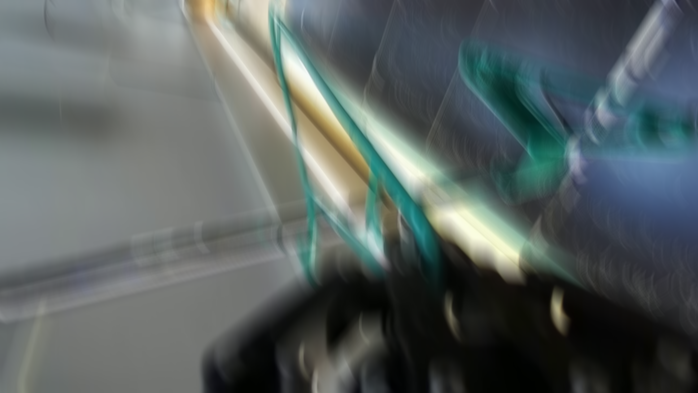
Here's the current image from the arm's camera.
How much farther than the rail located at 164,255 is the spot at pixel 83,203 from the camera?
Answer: 1.99 m.
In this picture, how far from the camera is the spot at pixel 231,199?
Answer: 2.80 m.
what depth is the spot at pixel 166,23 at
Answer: 6.97 m.
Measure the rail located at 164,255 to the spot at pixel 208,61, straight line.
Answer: 5.91 m.
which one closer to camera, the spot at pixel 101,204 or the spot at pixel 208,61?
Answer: The spot at pixel 101,204.
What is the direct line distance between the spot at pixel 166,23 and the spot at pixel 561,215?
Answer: 7.49 m.
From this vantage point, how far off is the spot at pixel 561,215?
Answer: 1.92 m.
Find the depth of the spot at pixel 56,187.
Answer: 2.34 m.
